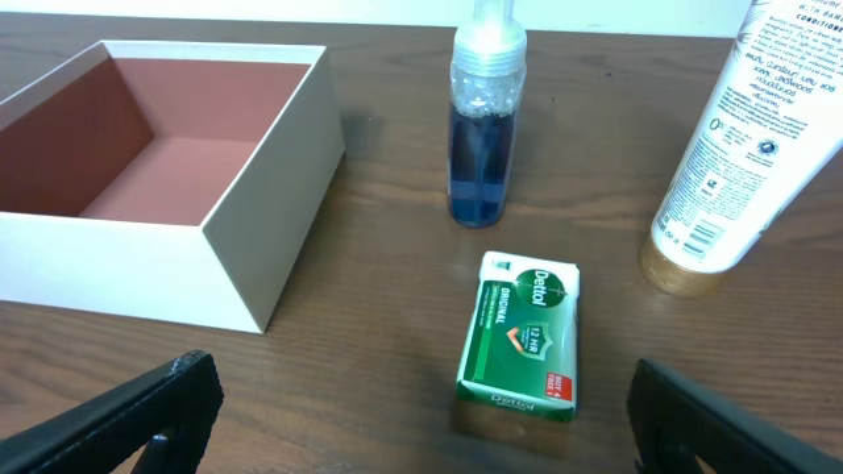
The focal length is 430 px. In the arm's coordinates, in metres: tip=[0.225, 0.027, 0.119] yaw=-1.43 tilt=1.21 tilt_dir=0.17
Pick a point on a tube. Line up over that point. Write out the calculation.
Tube: at (768, 136)
Going straight down, the gripper lands: below the picture
Offset right in the picture ≈ 0.150 m
Offset up in the picture ≈ 0.120 m
Picture right, in the arm's axes = (cos(yaw), sin(yaw)) = (cos(-1.43), sin(-1.43)) = (0.140, -0.990)
Picture up, in the arm's axes = (-sin(yaw), cos(yaw)) = (0.990, 0.140)
Move = offset right × picture right + offset up × picture up = 0.150 × (0.140, -0.990) + 0.120 × (0.990, 0.140) = (0.140, -0.132) m
Goal = tip + move = (0.225, 0.027) + (0.140, -0.132) = (0.365, -0.105) m
Distance to move = √(0.140² + (-0.132)²) = 0.192 m
Lined up already (within 0.02 m)? 0.192 ≥ 0.02, so no
